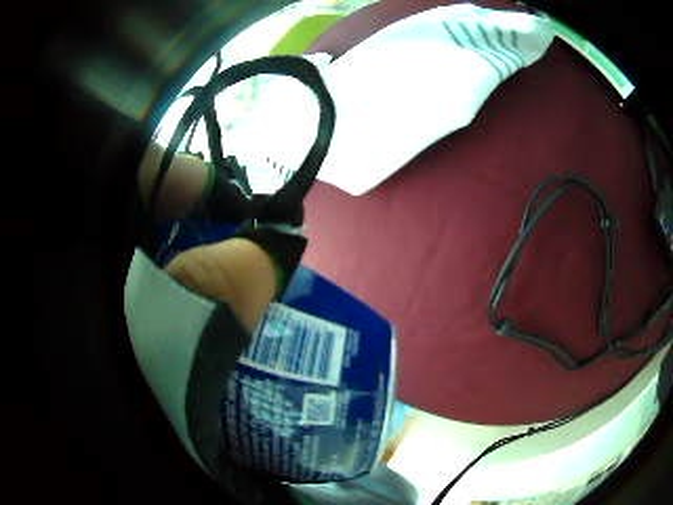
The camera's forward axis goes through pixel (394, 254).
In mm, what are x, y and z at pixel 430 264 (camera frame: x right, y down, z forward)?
(30, 8, 146)

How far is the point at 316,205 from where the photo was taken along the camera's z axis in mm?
217

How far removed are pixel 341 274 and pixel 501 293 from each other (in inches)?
7.30

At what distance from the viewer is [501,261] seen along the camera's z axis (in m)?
0.111

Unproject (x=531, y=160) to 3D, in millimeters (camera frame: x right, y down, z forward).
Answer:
(94, -64, 82)

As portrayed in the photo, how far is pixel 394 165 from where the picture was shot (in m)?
0.124

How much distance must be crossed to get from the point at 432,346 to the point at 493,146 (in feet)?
0.630

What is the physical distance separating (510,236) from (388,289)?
0.417ft

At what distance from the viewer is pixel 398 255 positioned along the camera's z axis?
16.2 centimetres

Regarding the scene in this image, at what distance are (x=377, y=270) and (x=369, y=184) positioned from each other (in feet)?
0.289

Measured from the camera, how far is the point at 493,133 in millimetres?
90

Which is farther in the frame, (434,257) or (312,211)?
(312,211)

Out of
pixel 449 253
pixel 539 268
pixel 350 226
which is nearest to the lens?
pixel 539 268

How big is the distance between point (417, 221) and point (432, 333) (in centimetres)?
11.1

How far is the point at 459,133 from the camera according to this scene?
103 mm

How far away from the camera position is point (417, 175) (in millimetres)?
131

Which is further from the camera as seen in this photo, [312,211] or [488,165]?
[312,211]

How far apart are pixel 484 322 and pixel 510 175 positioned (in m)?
0.119

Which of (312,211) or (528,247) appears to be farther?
(312,211)

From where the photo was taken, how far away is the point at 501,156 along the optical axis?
0.092m

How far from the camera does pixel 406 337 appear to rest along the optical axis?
0.600ft

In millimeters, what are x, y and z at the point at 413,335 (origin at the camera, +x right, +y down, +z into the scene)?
(21, 89, 177)

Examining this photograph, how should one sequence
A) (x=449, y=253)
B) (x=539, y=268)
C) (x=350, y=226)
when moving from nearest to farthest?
(x=539, y=268) → (x=449, y=253) → (x=350, y=226)
